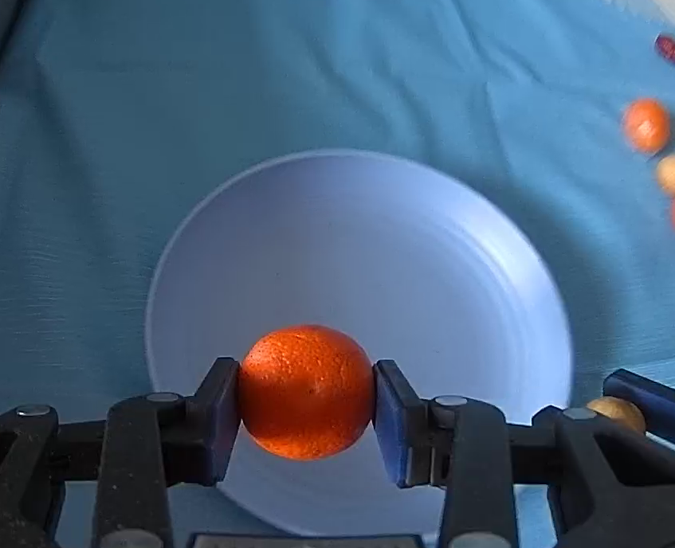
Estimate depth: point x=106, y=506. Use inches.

3 inches

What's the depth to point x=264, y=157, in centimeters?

33 centimeters

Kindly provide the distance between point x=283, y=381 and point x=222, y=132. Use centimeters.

24 centimeters

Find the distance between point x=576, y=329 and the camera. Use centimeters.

31 centimeters

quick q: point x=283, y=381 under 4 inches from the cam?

no

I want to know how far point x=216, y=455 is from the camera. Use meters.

0.10 meters

